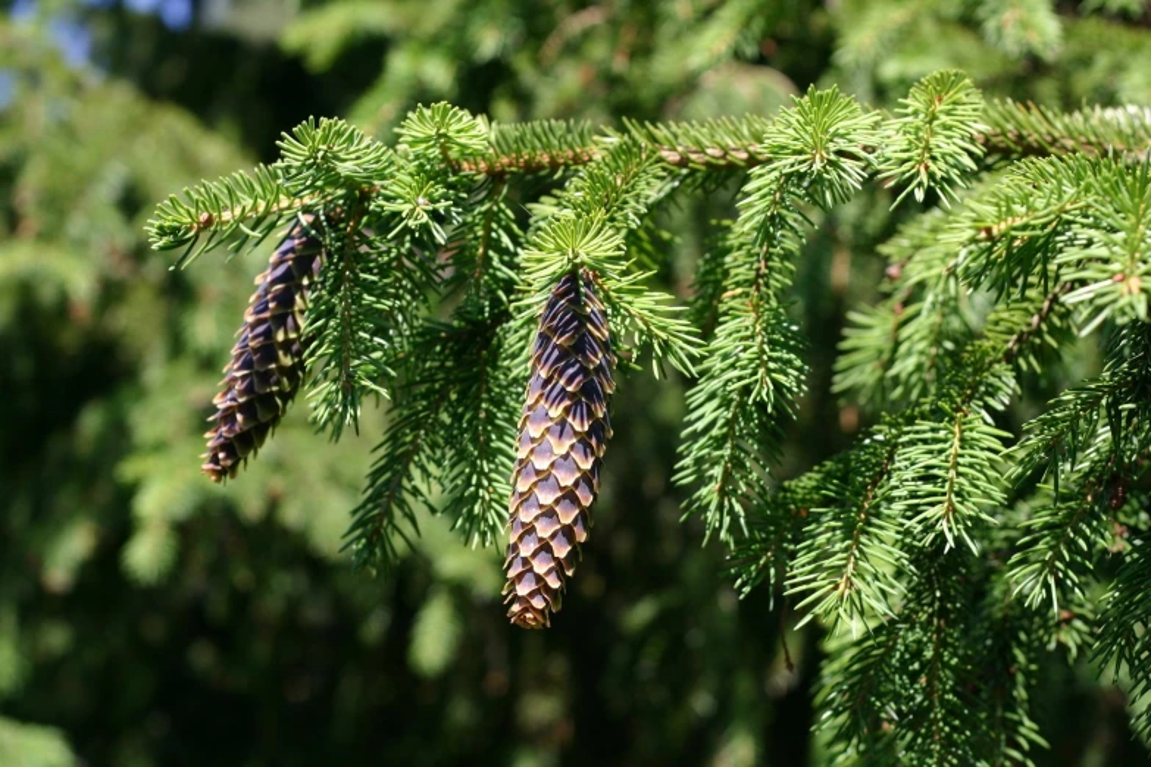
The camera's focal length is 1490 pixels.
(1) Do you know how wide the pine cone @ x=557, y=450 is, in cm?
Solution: 3 centimetres wide.
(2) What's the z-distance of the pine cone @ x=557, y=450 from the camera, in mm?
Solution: Its depth is about 487 millimetres.
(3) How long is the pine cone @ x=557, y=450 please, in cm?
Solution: 12 centimetres or so.
